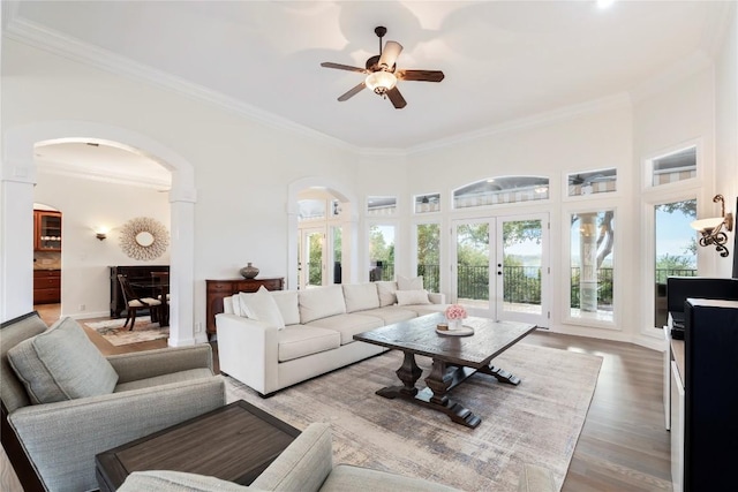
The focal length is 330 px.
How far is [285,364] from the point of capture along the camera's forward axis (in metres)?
3.03

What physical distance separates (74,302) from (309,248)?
16.2 feet

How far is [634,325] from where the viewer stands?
4.69 m

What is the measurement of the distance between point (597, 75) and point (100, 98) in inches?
237

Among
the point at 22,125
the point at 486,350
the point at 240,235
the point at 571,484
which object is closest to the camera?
the point at 571,484

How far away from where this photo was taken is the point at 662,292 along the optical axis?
418 centimetres

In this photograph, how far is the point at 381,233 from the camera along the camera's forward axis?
732 cm

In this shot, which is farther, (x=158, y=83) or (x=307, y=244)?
(x=307, y=244)

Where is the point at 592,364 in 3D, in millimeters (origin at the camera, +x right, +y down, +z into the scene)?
(2512, 1337, 3725)

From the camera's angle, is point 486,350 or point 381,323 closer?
point 486,350

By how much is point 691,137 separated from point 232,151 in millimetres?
5977

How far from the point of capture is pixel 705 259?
3.72m

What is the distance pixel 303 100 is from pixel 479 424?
4.61 m

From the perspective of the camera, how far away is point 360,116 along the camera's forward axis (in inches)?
217

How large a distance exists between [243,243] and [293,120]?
225cm

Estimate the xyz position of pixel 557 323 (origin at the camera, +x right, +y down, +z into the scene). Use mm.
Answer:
(3052, 1251, 5355)

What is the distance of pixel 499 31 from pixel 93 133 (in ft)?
14.8

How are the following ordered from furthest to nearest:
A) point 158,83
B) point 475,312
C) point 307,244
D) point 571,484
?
point 307,244 → point 475,312 → point 158,83 → point 571,484

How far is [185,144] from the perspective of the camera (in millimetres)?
4473

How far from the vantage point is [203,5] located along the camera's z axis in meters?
3.02

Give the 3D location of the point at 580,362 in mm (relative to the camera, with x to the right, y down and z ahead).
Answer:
(2426, 1335, 3793)

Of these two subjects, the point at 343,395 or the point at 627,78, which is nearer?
the point at 343,395

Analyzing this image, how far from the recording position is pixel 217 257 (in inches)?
190
